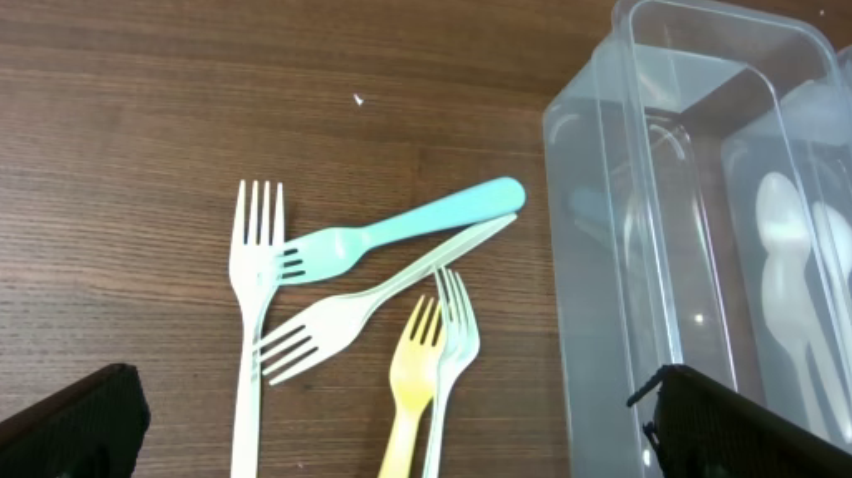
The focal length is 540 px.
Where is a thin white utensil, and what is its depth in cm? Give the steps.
Position in the image: (319, 332)
Endpoints: (264, 363), (509, 223)
Span in the image = √((509 − 264)² + (363 − 223)²) = 282 px
Real span ≈ 15.4 cm
Depth = focal length × real span ÷ span in the image = 540 × 15.4 ÷ 282 = 29.5 cm
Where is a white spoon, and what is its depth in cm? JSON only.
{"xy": [791, 316], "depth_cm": 31.1}
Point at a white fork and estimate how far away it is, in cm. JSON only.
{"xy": [253, 264], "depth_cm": 27.3}
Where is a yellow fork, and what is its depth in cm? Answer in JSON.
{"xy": [419, 351], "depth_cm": 27.8}
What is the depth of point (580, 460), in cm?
27.6
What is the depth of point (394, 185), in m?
0.308
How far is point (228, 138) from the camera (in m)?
0.295
